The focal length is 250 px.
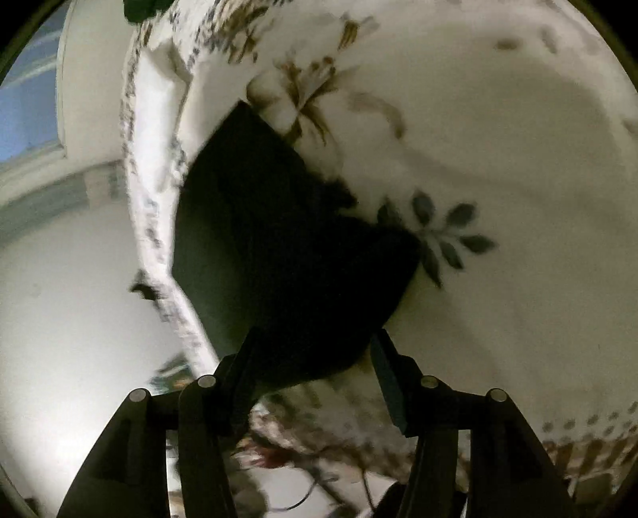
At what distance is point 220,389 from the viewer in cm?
7.5

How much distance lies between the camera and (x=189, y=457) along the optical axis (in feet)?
0.142

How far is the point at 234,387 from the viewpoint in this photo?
78 mm

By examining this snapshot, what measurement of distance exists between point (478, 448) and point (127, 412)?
0.111 metres

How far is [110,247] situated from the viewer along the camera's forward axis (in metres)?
1.430

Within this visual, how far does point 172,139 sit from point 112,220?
191.7cm

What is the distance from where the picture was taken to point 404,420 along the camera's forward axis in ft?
0.213

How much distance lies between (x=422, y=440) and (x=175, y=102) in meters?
0.421

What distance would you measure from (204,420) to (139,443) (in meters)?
0.023

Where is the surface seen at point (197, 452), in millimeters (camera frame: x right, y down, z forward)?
(-31, 47, 46)

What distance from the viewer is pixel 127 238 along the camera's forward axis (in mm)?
1540

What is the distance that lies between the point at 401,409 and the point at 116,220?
7.456ft

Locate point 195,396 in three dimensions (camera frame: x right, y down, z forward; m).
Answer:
(-0.040, 0.041, 0.067)

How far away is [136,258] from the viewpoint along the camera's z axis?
5.115ft

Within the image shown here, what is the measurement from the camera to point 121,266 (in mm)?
1461

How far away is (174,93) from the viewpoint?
235 millimetres

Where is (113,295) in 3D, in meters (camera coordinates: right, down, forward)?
(-1.523, 0.169, 1.363)
